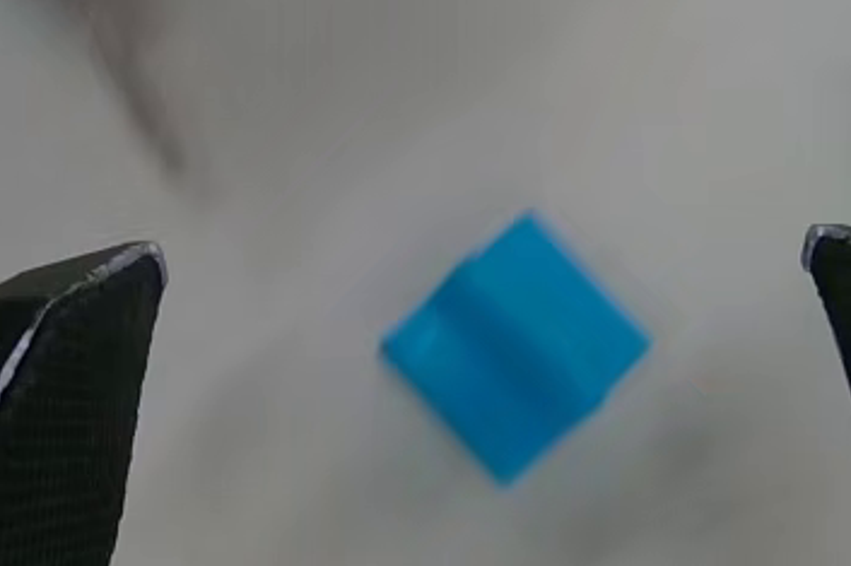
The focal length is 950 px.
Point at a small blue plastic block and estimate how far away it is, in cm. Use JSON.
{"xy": [519, 348], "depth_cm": 14.8}
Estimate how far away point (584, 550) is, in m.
0.15
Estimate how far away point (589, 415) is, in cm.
14.5
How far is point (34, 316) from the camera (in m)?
0.07
